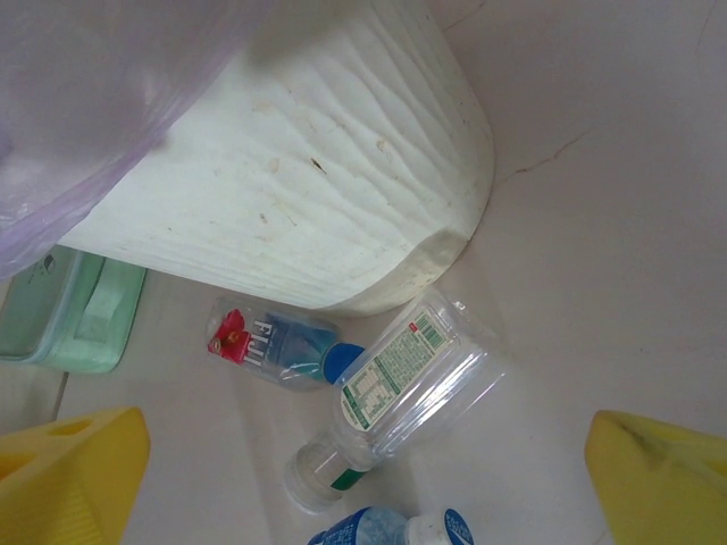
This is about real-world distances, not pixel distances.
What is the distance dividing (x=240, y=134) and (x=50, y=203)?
6.4 cm

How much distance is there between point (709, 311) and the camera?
0.716 ft

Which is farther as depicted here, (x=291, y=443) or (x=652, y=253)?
(x=291, y=443)

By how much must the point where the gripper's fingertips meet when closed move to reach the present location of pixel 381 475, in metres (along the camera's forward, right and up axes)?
(0.202, 0.012, -0.101)

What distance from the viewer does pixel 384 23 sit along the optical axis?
188 mm

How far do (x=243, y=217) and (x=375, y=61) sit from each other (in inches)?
3.40

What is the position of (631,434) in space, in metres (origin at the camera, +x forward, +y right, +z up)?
(0.080, 0.049, -0.029)

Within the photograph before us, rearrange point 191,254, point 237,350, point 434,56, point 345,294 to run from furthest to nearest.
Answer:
point 237,350, point 345,294, point 434,56, point 191,254

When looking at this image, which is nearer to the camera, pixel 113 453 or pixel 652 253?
pixel 113 453

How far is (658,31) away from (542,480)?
0.282 meters

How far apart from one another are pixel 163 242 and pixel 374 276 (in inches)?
4.95

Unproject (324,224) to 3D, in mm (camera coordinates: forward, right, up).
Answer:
(217, -18, 23)

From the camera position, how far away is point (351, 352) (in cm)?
29.7

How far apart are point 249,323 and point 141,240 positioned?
0.163 meters

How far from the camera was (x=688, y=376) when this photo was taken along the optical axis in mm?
215

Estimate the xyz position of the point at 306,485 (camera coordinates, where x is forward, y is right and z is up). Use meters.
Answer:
(0.278, -0.035, -0.133)

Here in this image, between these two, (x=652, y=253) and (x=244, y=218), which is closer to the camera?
(x=244, y=218)

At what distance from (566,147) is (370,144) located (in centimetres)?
15.9

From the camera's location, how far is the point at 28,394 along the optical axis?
654 millimetres

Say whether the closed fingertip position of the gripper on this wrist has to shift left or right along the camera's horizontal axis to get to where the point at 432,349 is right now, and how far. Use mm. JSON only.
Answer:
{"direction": "right", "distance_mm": 36}

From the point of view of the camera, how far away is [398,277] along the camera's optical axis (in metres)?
0.289

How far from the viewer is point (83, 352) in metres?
0.522

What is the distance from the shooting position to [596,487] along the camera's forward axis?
0.301 feet

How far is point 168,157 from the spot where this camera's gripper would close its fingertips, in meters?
0.113

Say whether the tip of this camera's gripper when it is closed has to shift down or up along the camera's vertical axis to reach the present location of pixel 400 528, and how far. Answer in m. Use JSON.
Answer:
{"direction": "down", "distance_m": 0.110}

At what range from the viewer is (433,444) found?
0.926 feet

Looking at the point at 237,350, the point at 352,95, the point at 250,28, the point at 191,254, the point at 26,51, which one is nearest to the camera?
the point at 26,51
